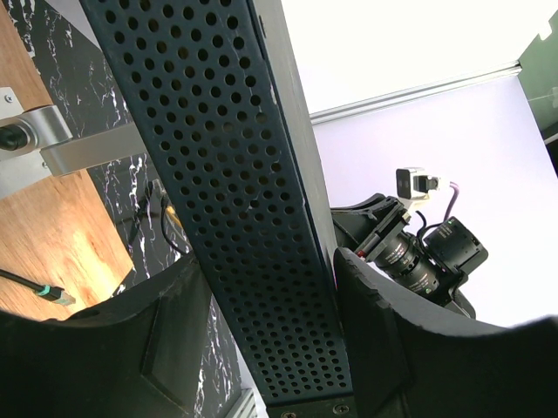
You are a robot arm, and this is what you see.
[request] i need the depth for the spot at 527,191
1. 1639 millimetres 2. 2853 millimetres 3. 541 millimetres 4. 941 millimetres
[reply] 4.
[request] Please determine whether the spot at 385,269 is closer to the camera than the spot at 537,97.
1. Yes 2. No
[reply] 1.
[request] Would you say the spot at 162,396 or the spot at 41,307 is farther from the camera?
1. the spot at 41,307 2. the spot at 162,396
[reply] 1.
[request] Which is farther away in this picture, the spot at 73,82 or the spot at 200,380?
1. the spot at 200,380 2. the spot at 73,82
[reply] 1.
